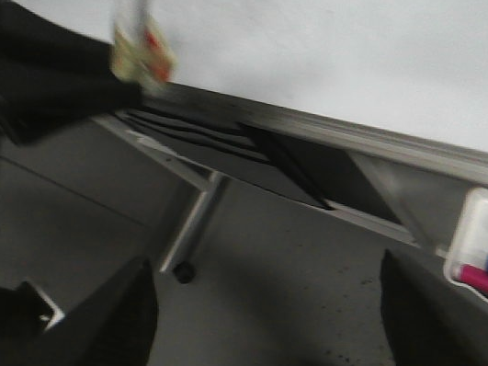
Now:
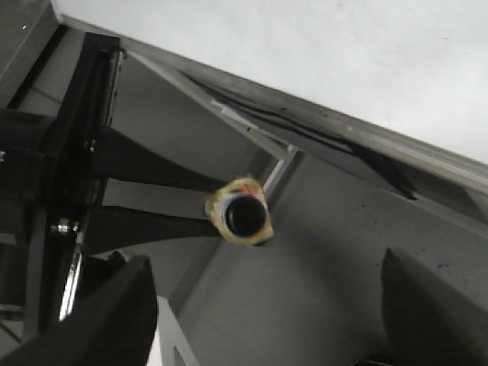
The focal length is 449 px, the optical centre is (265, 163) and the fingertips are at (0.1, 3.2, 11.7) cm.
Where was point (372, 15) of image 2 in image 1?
out of view
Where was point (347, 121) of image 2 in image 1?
[255, 107]
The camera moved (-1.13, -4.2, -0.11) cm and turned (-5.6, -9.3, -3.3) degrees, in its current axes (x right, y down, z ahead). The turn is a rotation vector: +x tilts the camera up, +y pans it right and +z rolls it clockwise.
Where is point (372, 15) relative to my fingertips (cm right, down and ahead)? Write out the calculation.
Match in image 1: out of view, so can't triangulate
Depth ≈ 27.3 cm
Right of the camera = (x - centre x) · depth / focal length = (372 - 265) · 27.3 / 449 = 6.5 cm
Down from the camera = (y - centre y) · depth / focal length = (15 - 163) · 27.3 / 449 = -9.0 cm
From the fingertips = (right, down, depth) - fingertips = (6.5, -9.0, 27.3) - (0.1, 3.2, 11.7) = (6.4, -12.2, 15.6) cm
Would closing now pinch that exact spot? no
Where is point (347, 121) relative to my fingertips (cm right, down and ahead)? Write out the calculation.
Match in image 1: (255, 107)
Lens distortion: small
Without the rotation = (255, 107) rotated by (5.6, 9.3, 3.3) degrees = (333, 62)
Disparity in y = 62 - 121 = -59 px
Pixels from centre = 62 - 163 = -101 px
Depth = (focal length · move down - pixels from centre · move ahead) / disparity = (449 · (-4.2) - (-101) · (-0.11)) / (-59) = (-1885.8 - 11.11) / (-59) = -1896.91 / (-59) = 32.2 cm
Right of the camera = (x - centre x) · depth / focal length = (347 - 265) · 32.2 / 449 = 5.9 cm
Down from the camera = (y - centre y) · depth / focal length = (121 - 163) · 32.2 / 449 = -3.0 cm
From the fingertips = (right, down, depth) - fingertips = (5.9, -3.0, 32.2) - (0.1, 3.2, 11.7) = (5.8, -6.2, 20.5) cm
Would closing now pinch that exact spot? no
